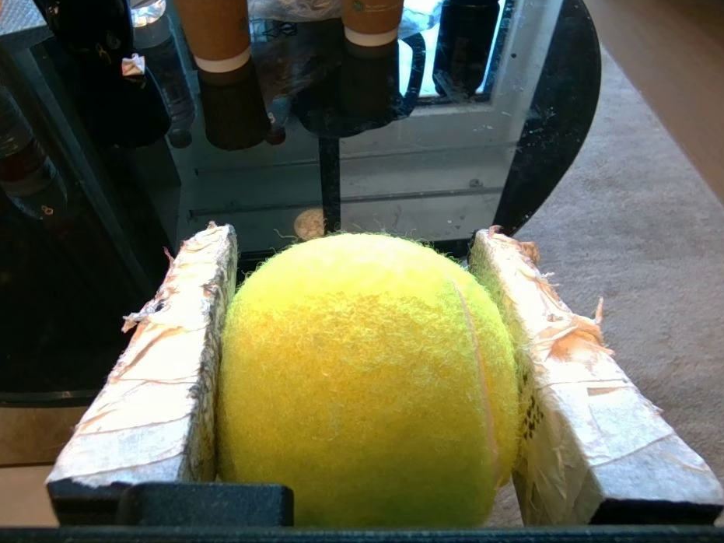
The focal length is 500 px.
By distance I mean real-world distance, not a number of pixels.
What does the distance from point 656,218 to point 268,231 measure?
2.846 feet

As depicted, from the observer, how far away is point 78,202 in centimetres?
39.8

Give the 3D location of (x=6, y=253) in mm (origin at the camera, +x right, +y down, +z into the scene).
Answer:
(-282, -14, 364)

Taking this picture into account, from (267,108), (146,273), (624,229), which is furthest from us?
(624,229)

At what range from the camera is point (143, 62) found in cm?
50.7

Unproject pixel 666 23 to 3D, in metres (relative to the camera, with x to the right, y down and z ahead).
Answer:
(0.793, -0.650, 1.388)

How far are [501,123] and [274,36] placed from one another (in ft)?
0.884

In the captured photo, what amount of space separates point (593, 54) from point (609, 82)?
2.647 ft

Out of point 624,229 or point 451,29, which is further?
point 624,229

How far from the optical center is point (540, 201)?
16.37 inches

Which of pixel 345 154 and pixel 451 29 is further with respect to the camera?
pixel 451 29

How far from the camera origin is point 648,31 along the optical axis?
53.83 inches

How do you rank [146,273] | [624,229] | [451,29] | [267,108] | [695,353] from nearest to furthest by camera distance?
[146,273] < [267,108] < [451,29] < [695,353] < [624,229]

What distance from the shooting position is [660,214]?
994 mm

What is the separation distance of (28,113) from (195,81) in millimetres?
169

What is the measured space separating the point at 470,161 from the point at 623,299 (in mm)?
574

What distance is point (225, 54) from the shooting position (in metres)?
0.493

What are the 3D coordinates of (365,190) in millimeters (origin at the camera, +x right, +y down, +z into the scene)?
(0, -68, 420)

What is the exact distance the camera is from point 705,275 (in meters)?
0.917

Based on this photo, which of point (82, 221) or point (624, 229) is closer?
point (82, 221)

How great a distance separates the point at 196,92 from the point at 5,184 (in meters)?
0.198

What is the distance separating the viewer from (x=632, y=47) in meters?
1.324

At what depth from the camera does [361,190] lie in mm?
420
